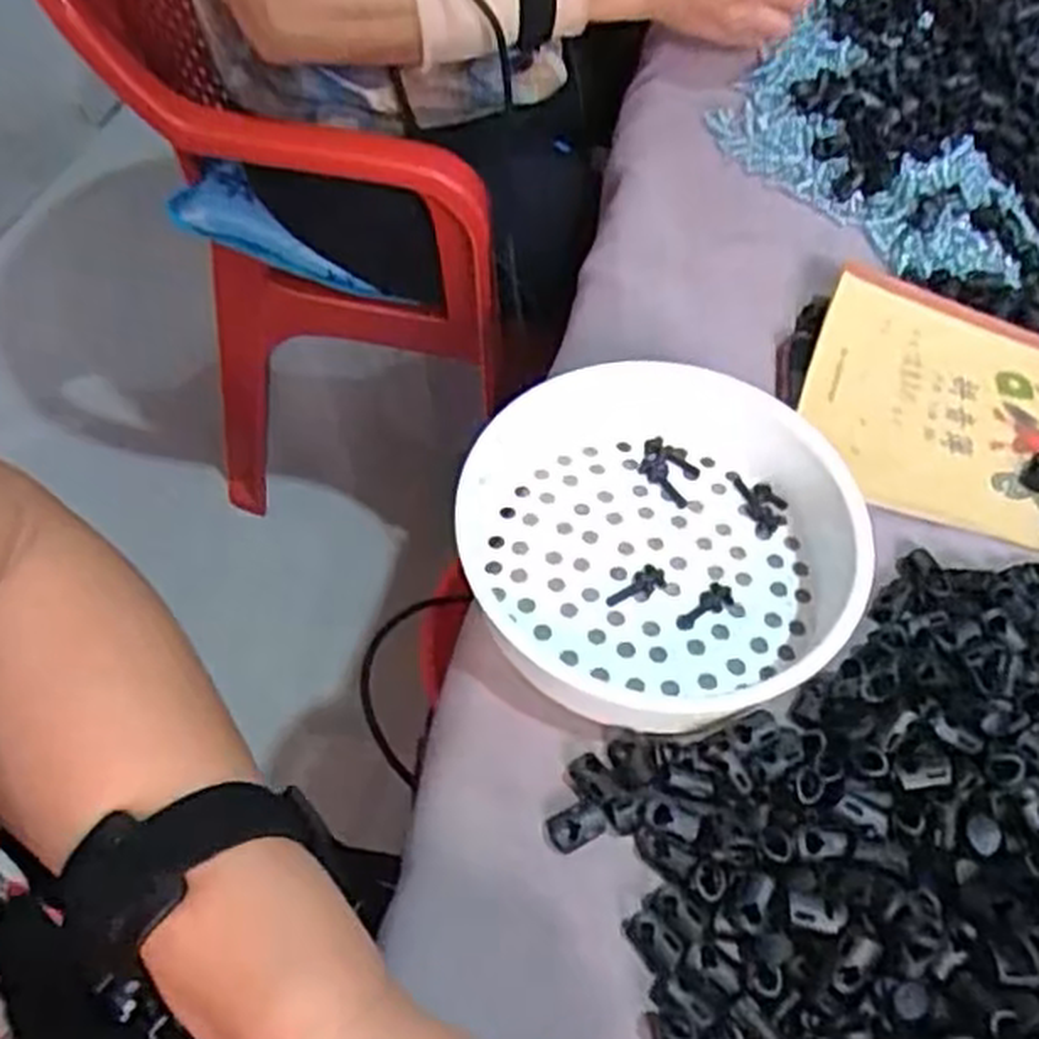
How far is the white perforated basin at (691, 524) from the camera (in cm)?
41.8
